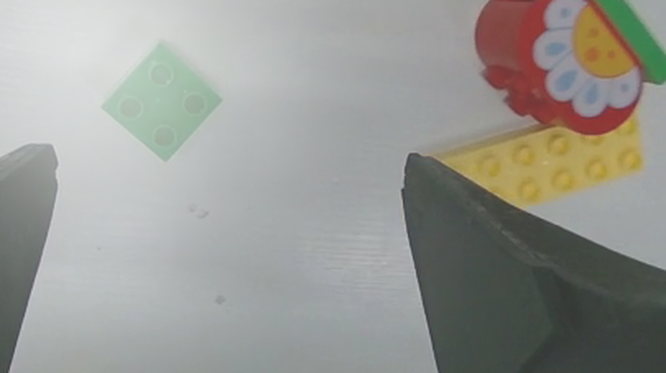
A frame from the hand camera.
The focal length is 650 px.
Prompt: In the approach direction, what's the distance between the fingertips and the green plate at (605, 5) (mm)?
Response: 97 mm.

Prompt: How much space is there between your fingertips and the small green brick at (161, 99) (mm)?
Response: 88 mm.

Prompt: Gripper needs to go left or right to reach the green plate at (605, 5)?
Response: Right.

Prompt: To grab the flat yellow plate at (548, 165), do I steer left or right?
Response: Right.

